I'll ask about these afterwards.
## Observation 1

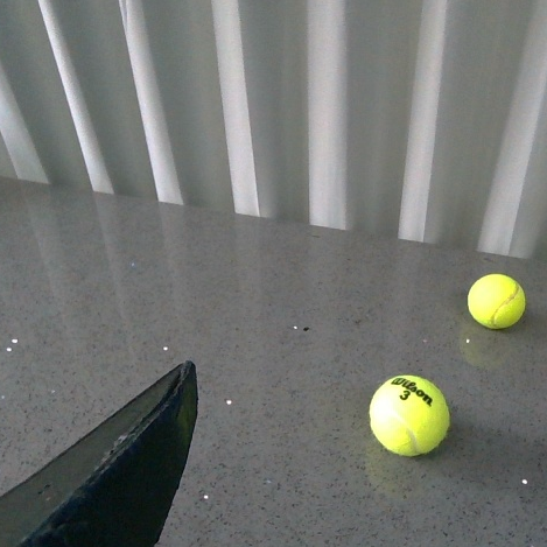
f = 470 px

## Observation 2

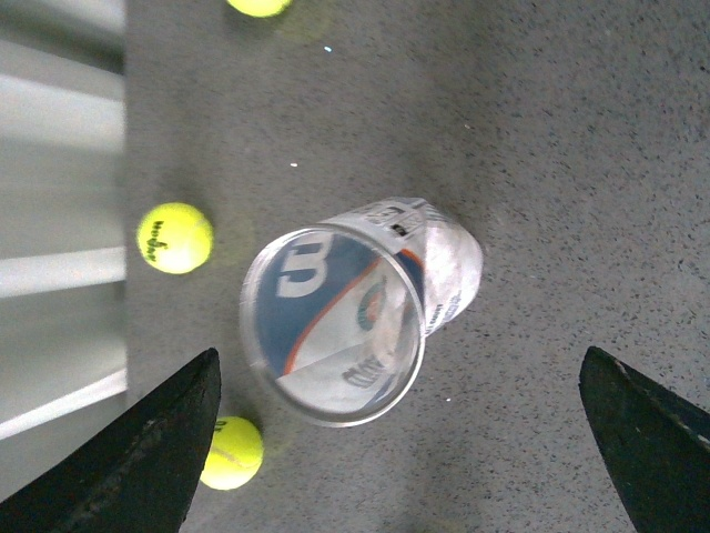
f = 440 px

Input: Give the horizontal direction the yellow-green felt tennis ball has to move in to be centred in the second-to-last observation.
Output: left
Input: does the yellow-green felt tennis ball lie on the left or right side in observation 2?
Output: left
